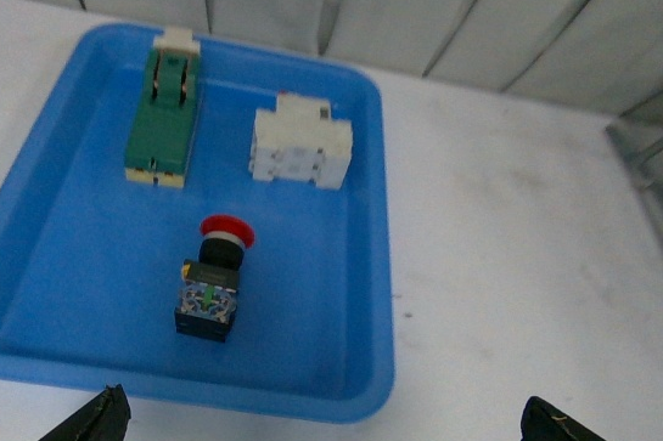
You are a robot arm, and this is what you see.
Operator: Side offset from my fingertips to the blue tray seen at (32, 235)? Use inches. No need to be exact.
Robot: left by 7 in
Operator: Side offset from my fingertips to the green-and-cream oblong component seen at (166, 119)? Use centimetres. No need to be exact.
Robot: left by 9 cm
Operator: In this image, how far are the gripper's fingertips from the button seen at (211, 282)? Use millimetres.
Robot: 204 mm
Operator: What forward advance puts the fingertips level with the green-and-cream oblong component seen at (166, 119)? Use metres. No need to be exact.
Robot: 0.31 m
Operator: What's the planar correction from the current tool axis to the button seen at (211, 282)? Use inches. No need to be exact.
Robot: left by 2 in and down by 3 in
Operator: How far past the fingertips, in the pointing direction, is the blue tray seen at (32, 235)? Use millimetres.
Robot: 222 mm
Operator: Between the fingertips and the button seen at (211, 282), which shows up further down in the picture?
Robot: the fingertips
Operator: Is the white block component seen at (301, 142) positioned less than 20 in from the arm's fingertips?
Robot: yep
